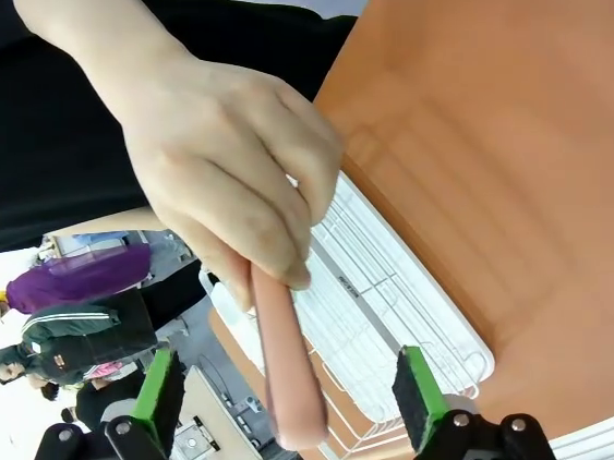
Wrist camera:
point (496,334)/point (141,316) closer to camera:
point (496,334)
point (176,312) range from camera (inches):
91.8
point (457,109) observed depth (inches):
16.1
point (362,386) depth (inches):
27.0
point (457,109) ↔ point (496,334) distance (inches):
11.1
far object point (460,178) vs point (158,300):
point (158,300)
